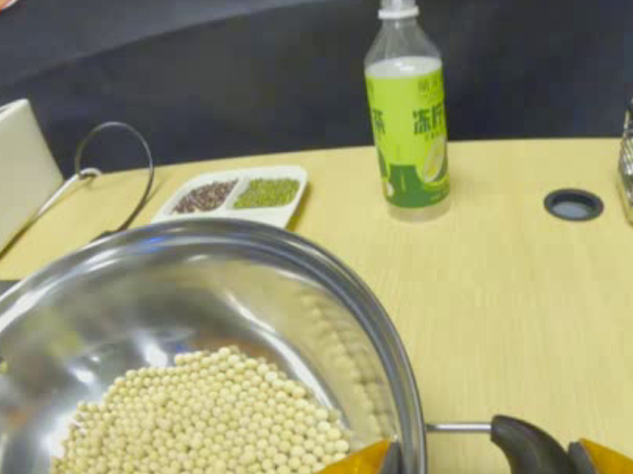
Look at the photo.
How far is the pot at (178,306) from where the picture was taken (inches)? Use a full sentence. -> The pot at (178,306) appears at a camera distance of 10.9in.
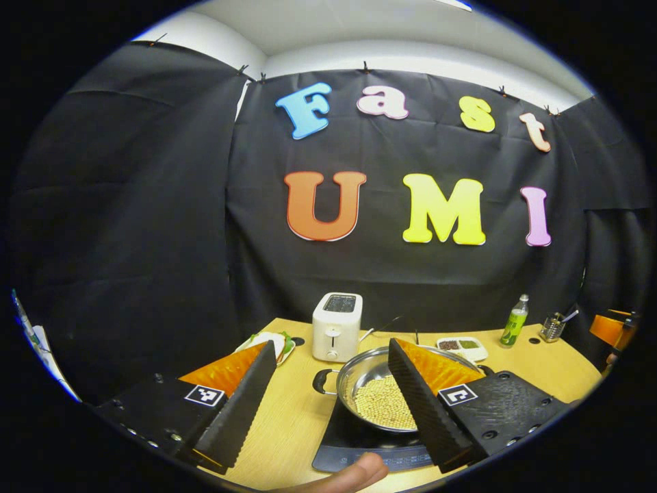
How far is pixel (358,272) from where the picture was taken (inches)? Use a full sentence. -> Pixel (358,272) appears at a camera distance of 30.7in.
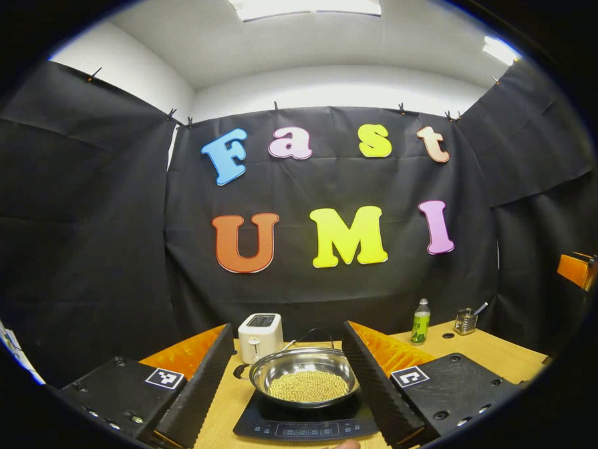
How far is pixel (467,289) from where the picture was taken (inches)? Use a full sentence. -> Pixel (467,289) appears at a camera distance of 29.0in.
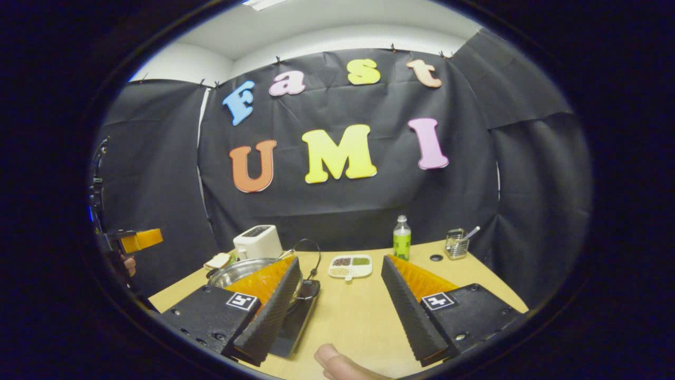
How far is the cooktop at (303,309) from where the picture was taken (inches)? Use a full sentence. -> The cooktop at (303,309) appears at a camera distance of 12.7in.
